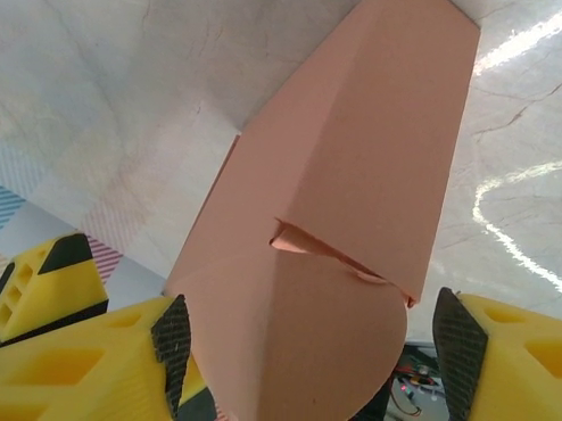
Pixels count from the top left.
gripper tip distance to the paper box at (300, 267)	11 mm
